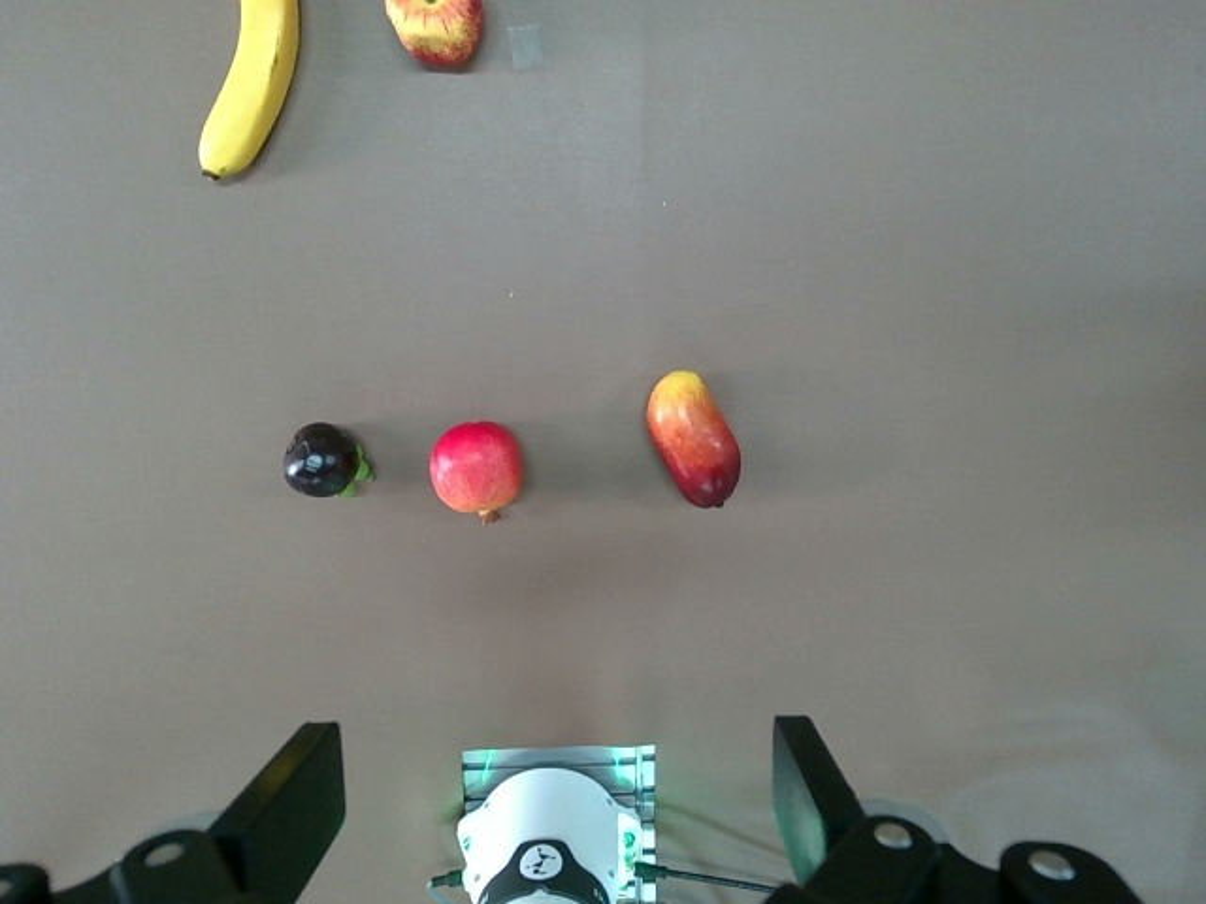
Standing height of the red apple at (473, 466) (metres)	0.07
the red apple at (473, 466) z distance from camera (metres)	0.59
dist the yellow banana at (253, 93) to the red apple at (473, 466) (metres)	0.32
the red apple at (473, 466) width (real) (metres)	0.07
